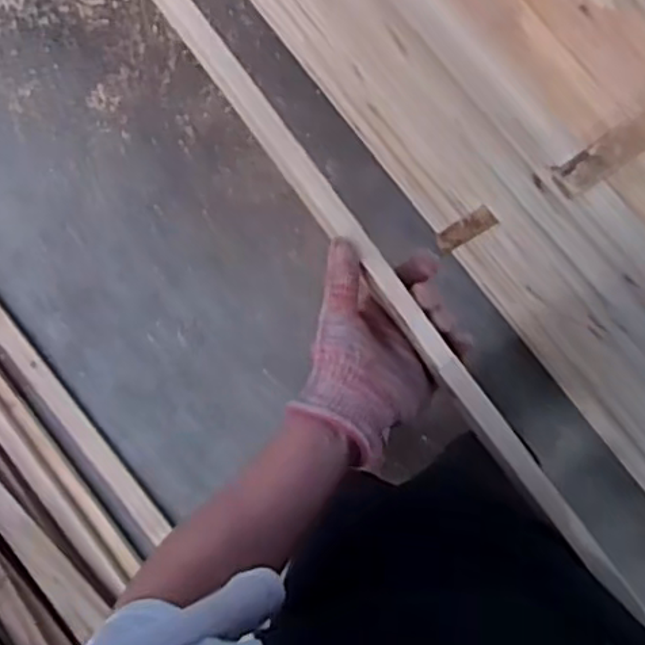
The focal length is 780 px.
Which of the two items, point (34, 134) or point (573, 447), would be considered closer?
point (573, 447)

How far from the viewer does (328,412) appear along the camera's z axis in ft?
1.703

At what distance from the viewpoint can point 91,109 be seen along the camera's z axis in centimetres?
150.1

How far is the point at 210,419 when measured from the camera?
4.807 feet

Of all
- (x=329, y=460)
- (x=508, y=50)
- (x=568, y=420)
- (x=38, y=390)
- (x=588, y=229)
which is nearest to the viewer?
(x=329, y=460)

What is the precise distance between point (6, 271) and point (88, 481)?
0.428 meters

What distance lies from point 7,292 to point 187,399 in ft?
1.310

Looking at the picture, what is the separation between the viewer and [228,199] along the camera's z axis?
1470 millimetres

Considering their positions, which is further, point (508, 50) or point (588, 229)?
point (588, 229)

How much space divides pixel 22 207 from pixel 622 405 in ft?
3.715

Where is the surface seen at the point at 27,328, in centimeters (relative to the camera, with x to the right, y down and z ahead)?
(-55.5, 1.1, 147.3)

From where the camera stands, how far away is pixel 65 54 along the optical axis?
1528 mm

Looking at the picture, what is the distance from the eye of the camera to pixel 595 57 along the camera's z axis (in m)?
0.604

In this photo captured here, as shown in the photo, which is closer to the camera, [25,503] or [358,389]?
[358,389]

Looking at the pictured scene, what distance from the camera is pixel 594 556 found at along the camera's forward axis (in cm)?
52.8

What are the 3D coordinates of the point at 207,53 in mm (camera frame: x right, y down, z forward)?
(-87, -204, 587)

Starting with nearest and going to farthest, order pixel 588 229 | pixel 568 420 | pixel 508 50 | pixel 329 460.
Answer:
pixel 329 460 < pixel 508 50 < pixel 588 229 < pixel 568 420

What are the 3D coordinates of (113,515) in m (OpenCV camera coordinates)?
(-0.379, 0.349, 1.427)

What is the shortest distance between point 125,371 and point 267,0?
0.712 meters

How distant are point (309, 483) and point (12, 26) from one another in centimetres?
139.3

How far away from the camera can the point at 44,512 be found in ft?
4.623

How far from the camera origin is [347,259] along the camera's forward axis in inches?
21.57

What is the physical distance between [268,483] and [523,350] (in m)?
0.877
